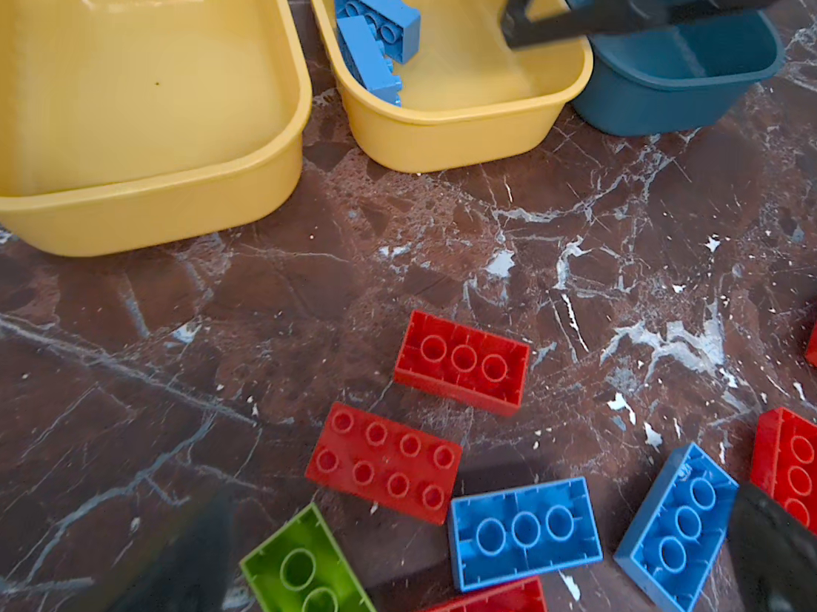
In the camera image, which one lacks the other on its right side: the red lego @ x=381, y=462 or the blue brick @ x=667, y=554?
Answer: the blue brick
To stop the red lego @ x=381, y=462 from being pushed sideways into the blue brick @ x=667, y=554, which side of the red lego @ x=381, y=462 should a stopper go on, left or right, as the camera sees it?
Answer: right
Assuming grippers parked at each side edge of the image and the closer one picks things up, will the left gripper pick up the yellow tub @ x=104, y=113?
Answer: yes
